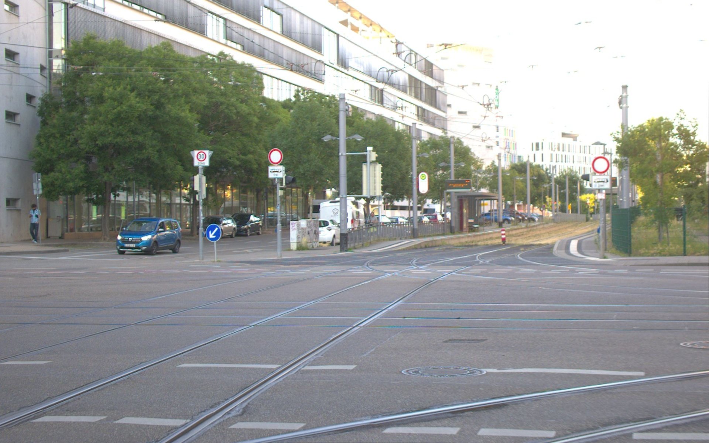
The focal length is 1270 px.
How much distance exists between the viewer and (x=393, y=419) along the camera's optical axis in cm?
979

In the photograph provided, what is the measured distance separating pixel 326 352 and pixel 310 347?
19.0 inches

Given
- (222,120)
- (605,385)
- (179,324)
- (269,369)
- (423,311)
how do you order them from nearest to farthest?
(605,385) < (269,369) < (179,324) < (423,311) < (222,120)

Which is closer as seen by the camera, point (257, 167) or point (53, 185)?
point (53, 185)

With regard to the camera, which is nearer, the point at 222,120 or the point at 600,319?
the point at 600,319

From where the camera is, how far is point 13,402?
10.5 meters

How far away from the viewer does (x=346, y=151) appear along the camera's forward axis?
63.9 m

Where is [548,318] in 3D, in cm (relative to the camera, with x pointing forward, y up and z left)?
(1983, -157, -307)

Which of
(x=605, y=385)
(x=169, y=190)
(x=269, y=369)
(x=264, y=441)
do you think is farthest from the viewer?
(x=169, y=190)

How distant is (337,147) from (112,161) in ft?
38.2

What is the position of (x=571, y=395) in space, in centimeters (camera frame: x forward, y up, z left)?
(1111, -156, -193)

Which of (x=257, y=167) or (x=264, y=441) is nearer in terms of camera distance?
(x=264, y=441)

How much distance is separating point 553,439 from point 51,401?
4.33 metres

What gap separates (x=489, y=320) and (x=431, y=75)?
52.9 feet

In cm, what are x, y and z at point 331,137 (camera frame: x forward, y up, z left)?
(6312, 394, 103)

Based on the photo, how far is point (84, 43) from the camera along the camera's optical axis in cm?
7211

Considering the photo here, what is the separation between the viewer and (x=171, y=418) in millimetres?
9823

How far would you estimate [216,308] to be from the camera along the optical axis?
73.3 ft

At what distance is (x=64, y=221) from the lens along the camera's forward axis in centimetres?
7096

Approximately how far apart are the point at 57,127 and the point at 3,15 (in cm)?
815

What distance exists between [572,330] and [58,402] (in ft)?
28.7

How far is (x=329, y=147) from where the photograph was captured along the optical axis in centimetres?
6317

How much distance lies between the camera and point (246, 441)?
349 inches
